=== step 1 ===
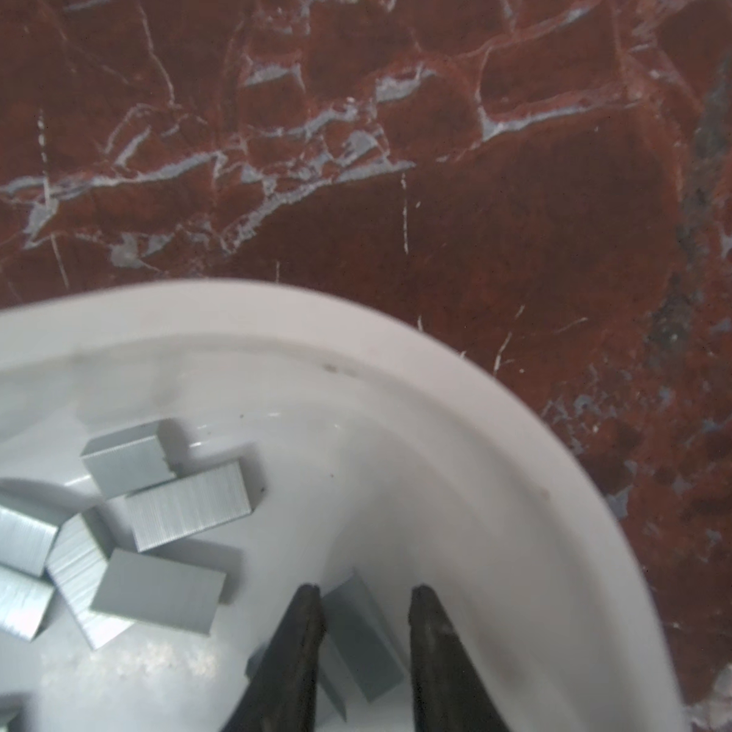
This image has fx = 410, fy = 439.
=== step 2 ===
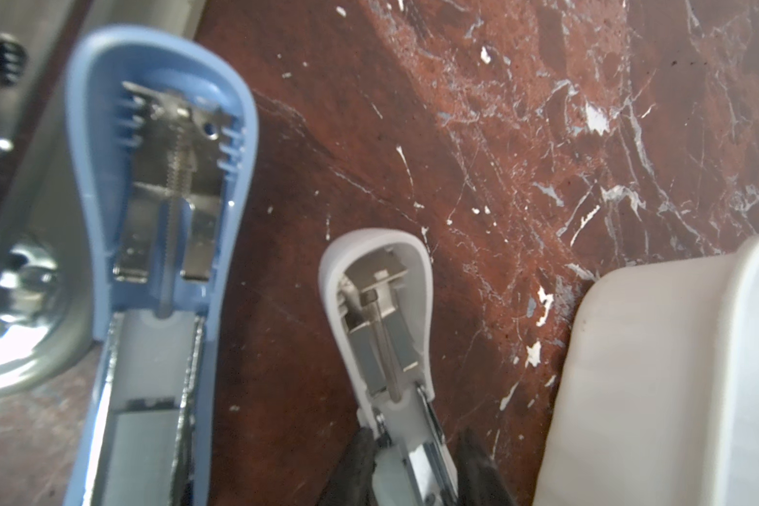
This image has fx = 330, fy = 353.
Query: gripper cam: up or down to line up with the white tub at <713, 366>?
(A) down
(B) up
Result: B
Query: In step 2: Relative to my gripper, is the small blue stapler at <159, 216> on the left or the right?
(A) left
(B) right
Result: A
